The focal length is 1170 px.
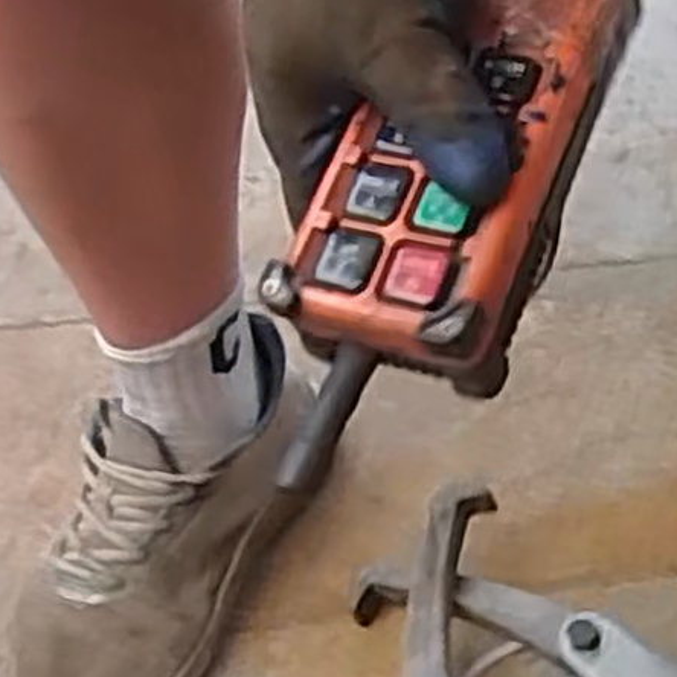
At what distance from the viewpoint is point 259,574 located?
773mm

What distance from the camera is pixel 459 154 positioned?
0.332m

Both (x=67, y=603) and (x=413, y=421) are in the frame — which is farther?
(x=413, y=421)

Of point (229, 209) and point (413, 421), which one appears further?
point (413, 421)

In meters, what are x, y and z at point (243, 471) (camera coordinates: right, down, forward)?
(-0.058, 0.084, 0.745)

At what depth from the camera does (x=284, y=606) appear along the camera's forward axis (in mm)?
770

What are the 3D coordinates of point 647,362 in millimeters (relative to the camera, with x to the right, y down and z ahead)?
(236, 18, 873)

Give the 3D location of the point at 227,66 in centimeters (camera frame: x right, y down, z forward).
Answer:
(-5.4, -13.5, 59.0)

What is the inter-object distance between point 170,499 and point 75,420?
0.219 meters

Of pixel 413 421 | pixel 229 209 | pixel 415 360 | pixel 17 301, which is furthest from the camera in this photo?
pixel 17 301

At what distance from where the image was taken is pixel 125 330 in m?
0.657

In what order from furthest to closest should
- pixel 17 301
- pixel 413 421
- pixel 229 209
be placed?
pixel 17 301 → pixel 413 421 → pixel 229 209

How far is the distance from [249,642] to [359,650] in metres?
0.071

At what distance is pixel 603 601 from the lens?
29.45 inches

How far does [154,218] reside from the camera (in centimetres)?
60.0

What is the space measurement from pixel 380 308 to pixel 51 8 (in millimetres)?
241

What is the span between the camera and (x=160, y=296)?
639 millimetres

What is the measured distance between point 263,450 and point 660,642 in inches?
11.07

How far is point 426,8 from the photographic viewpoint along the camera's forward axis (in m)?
0.343

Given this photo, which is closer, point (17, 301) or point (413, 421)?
point (413, 421)

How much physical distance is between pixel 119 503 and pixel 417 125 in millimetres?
430

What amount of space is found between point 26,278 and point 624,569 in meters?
0.538

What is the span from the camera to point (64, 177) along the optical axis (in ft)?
1.816
